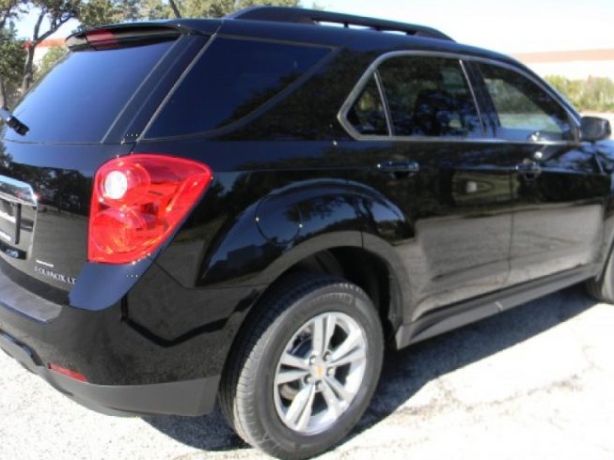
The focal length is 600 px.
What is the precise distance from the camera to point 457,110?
10.4 feet

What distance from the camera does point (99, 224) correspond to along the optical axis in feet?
6.85

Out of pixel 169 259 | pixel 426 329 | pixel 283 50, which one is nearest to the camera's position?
pixel 169 259

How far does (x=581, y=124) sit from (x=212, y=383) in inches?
118

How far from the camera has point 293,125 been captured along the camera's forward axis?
2.43 meters

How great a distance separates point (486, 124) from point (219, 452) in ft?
7.12

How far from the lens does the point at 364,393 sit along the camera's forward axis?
2.71m

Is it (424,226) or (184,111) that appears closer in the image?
(184,111)

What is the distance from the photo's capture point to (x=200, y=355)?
2.17 meters

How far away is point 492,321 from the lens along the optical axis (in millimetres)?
4157

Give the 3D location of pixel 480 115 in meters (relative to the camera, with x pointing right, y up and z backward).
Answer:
(0.95, 0.63, -3.24)

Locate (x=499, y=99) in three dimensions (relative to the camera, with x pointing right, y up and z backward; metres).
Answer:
(1.11, 0.75, -3.41)

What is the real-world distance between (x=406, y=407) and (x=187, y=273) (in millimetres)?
1502

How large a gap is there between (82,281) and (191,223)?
1.42ft

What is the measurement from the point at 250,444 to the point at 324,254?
0.87m

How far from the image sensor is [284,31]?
2.57 m

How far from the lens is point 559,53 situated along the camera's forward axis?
62.4 meters

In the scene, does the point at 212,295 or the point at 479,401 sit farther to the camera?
the point at 479,401

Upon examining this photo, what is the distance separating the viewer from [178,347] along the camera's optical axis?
83.6 inches

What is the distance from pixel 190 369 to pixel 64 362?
44cm

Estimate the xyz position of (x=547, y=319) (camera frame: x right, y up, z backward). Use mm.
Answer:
(1702, -635, -4190)

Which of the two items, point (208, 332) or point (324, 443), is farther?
point (324, 443)

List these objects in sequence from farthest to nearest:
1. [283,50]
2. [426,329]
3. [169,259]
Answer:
[426,329], [283,50], [169,259]
